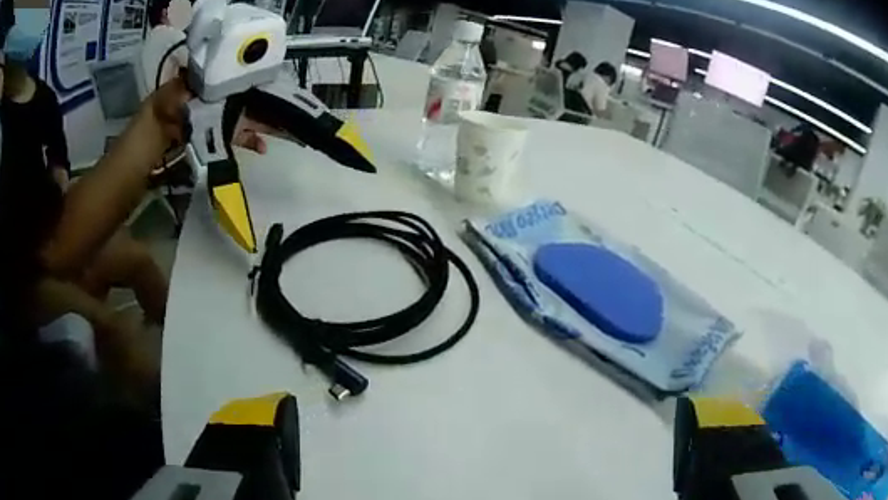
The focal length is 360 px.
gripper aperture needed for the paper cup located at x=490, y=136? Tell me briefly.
61 mm wide.
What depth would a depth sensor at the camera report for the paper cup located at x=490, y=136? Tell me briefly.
Roughly 311 mm.
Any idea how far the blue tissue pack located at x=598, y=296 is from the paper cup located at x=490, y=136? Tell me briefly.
Looks like 170 mm.
